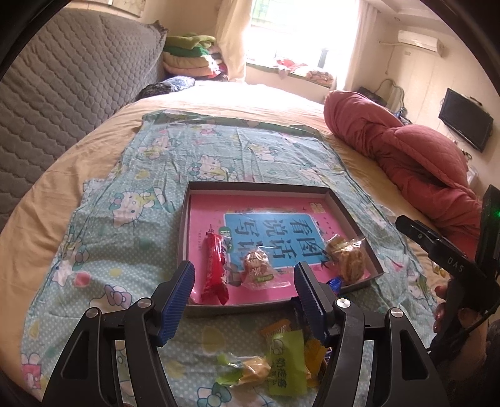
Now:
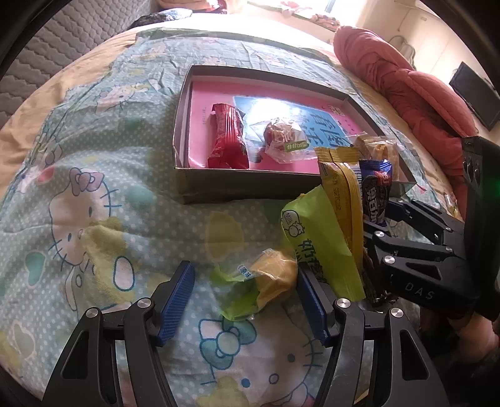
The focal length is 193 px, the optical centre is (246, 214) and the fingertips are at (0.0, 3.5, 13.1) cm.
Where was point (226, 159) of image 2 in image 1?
[213, 293]
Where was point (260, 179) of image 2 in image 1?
[238, 308]
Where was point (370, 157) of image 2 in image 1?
[338, 262]
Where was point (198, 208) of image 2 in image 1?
[196, 322]
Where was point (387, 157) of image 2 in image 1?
[351, 262]
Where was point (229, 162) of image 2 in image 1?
[216, 294]
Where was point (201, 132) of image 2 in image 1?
[197, 258]
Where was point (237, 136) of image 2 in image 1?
[222, 273]
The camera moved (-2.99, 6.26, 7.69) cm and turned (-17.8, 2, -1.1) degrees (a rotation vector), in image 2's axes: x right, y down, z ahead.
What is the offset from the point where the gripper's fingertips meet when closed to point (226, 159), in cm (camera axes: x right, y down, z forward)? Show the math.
Match in image 1: (213, 293)
Lens distortion: too large to triangulate
Estimated depth ≈ 13.9 cm
Right of the camera ≈ -1.5 cm
Down from the camera ≈ -4.1 cm
From the fingertips = (right, down, depth) − fingertips = (-1.5, -4.1, 13.9) − (0.0, 3.5, 13.1) = (-1.5, -7.6, 0.8) cm
Between the fingers? no
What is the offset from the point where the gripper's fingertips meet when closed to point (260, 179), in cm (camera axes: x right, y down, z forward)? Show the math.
Match in image 1: (238, 308)
Lens distortion: too large to triangulate
Estimated depth ≈ 13.5 cm
Right of the camera = (x − centre x) × depth / focal length = (260 − 246) × 13.5 / 193 = 1.0 cm
Down from the camera = (y − centre y) × depth / focal length = (179 − 214) × 13.5 / 193 = -2.4 cm
From the fingertips = (right, down, depth) − fingertips = (1.0, -2.4, 13.5) − (0.0, 3.5, 13.1) = (1.0, -5.9, 0.4) cm
Between the fingers? no
